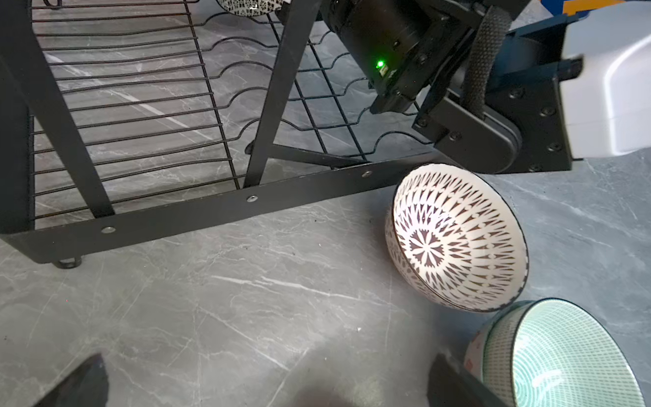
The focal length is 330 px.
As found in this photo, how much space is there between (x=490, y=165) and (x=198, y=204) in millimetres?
193

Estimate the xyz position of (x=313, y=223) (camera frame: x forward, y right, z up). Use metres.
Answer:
(0.306, -0.014, -0.017)

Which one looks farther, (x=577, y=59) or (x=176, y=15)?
(x=176, y=15)

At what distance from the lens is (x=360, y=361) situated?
0.897 ft

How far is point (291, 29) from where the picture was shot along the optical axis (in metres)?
0.138

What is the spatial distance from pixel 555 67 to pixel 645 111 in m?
0.043

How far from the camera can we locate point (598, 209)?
44.1 cm

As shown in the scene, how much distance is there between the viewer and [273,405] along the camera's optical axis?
0.783ft

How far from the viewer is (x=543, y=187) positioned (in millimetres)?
427

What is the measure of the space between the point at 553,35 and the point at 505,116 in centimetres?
4.4

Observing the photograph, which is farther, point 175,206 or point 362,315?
point 362,315

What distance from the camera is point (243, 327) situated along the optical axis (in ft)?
0.822

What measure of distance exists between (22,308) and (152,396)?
4.26 inches

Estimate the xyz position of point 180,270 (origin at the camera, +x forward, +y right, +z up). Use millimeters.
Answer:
(249, -116, -49)

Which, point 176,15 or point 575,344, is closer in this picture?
point 575,344

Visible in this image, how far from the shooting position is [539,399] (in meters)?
0.296

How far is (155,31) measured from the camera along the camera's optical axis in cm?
33.0

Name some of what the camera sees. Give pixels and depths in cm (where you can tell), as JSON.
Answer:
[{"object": "white lattice bowl", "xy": [456, 238], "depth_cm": 33.0}, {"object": "mint bowl", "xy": [577, 387], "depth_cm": 28.8}, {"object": "black wire dish rack", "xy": [168, 216]}]
